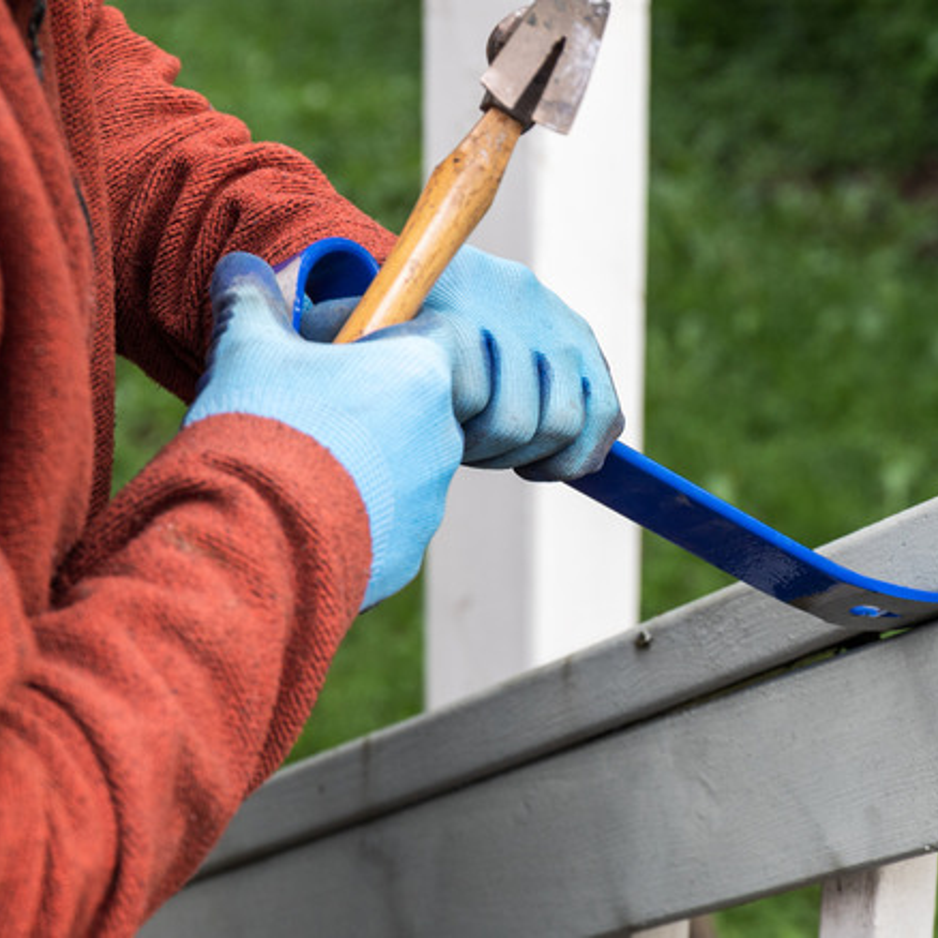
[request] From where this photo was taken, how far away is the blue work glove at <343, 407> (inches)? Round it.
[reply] 48
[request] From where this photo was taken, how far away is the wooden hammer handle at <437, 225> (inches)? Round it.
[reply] 50
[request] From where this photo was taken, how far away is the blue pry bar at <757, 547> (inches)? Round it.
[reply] 52
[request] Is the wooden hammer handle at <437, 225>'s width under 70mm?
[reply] yes
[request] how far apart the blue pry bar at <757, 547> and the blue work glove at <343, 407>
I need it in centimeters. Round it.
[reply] 23
